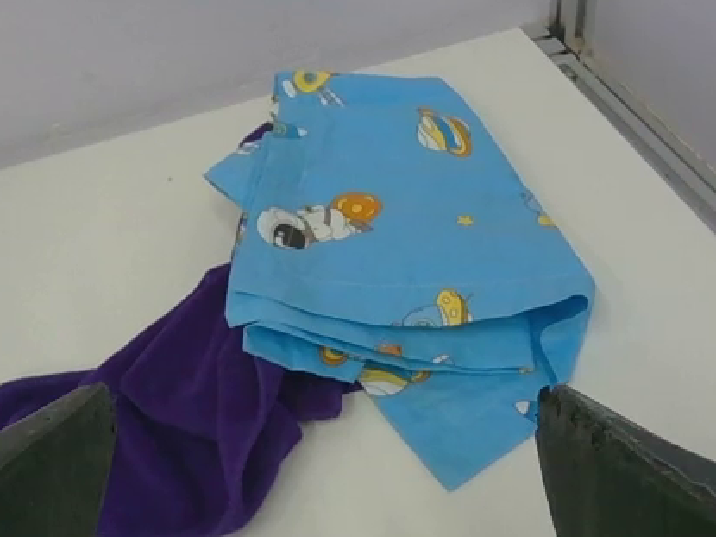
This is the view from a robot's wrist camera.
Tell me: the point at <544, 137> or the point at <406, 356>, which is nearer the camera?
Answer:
The point at <406, 356>.
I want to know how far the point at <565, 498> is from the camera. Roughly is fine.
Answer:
Approximately 13 cm.
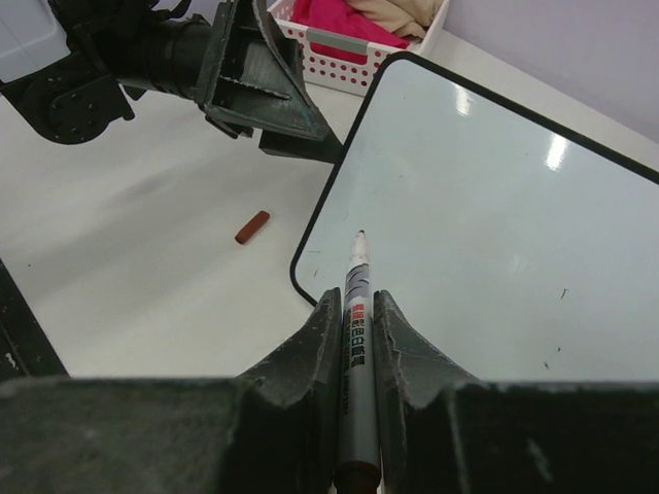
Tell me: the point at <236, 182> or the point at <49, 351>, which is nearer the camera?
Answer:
The point at <49, 351>.
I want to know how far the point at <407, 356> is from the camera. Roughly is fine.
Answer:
Approximately 9 cm.
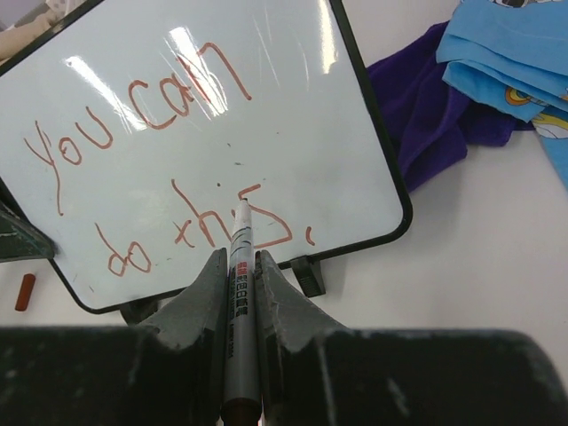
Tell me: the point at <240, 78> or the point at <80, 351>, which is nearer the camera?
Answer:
The point at <80, 351>.
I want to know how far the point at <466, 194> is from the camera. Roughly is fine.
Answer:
Approximately 29 cm.
